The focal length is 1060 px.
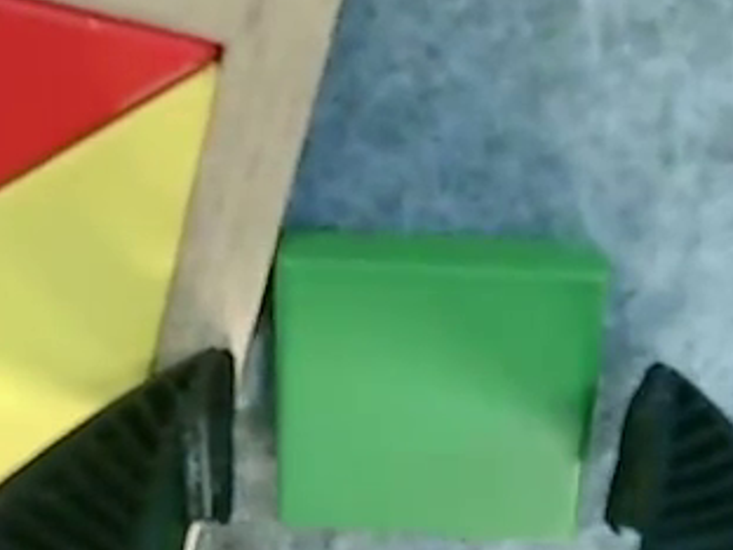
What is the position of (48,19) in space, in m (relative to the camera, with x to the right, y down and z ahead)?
(-0.030, -0.024, 0.098)

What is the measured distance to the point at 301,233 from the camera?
0.385 feet

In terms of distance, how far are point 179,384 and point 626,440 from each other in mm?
47

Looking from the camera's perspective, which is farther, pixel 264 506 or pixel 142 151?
pixel 264 506

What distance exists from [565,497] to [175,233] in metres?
0.05

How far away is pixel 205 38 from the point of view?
0.10 m

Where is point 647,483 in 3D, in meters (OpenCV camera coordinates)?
(0.027, 0.020, 0.105)

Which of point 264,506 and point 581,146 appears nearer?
point 581,146

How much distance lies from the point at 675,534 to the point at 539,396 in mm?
25

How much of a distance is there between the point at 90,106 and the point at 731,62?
0.07 meters

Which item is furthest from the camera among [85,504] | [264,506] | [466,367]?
[264,506]

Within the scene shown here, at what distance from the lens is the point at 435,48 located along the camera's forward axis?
11.0cm

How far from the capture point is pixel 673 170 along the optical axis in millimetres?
117

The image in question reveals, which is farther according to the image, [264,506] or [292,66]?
[264,506]

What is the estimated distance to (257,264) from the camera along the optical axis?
0.11 metres

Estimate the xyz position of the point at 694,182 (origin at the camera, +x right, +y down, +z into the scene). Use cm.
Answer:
(3.6, -1.0, 11.8)

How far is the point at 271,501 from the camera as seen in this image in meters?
0.14

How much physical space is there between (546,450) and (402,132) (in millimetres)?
39

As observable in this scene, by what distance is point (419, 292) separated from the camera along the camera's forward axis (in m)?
0.11

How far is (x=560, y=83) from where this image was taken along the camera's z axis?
0.368 ft

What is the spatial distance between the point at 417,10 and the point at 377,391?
0.136ft

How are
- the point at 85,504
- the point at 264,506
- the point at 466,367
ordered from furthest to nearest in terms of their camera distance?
the point at 264,506, the point at 466,367, the point at 85,504

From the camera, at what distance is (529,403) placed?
0.12 meters
